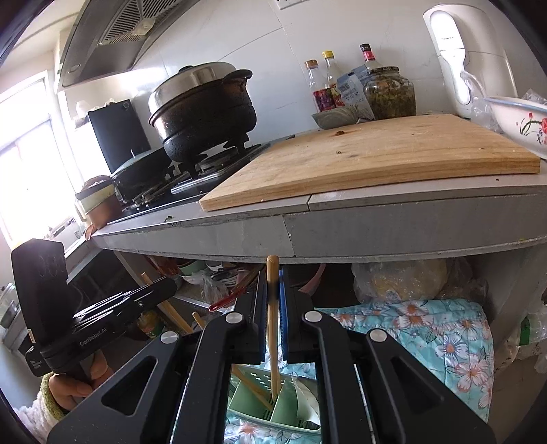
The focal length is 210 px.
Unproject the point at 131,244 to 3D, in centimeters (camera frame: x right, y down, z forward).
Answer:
(-37.8, 5.0, 47.8)

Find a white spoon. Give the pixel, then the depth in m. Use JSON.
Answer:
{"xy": [306, 398], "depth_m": 0.137}

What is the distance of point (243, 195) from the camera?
0.24 metres

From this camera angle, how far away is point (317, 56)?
0.51 meters

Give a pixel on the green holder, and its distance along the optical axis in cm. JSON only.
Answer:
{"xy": [284, 406], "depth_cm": 18.1}

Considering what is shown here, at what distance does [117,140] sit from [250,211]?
1128 mm

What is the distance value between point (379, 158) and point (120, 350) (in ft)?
5.69

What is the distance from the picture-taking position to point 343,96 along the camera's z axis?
1.549 feet

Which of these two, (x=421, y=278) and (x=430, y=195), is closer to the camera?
(x=430, y=195)

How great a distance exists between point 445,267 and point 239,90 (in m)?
0.64

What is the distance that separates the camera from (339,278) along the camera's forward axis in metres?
0.57

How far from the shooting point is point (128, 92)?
0.88 meters

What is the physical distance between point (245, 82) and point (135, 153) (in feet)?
2.90

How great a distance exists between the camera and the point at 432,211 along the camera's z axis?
0.14 m

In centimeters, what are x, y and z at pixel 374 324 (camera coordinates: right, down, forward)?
(18.9, 18.1, 32.2)

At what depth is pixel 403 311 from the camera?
0.32m

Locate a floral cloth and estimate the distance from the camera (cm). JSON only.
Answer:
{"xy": [427, 334], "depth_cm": 25.0}

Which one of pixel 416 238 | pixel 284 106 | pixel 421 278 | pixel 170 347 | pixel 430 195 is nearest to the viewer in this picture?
pixel 170 347

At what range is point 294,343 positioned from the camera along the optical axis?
6.9cm

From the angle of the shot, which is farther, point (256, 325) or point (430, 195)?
point (430, 195)
